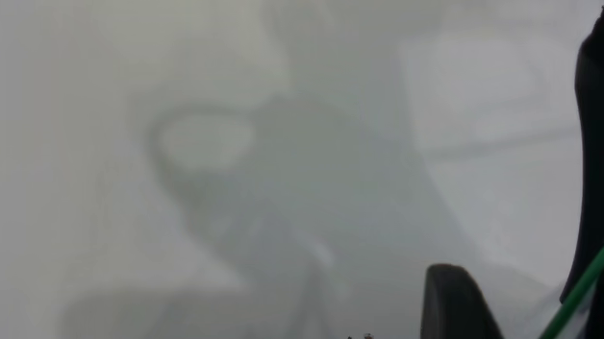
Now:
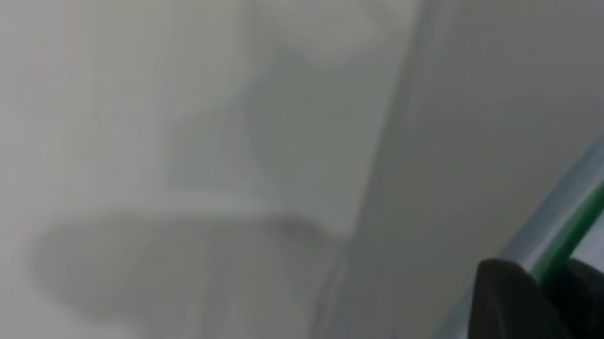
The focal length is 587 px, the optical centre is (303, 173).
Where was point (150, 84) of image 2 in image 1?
out of view
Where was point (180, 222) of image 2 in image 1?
out of view
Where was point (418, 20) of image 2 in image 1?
out of view
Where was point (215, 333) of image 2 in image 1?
out of view
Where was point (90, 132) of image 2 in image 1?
out of view
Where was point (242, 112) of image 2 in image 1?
out of view
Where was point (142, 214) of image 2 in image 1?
out of view
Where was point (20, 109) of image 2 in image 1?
out of view
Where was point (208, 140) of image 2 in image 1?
out of view
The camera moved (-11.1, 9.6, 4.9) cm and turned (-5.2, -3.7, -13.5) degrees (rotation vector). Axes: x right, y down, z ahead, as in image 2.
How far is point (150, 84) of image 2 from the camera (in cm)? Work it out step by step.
Same point in image 1: out of view, so can't triangulate
Depth by eye ≈ 19.8 cm
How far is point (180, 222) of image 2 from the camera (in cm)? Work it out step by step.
Same point in image 1: out of view, so can't triangulate
Depth by eye ≈ 19.6 cm
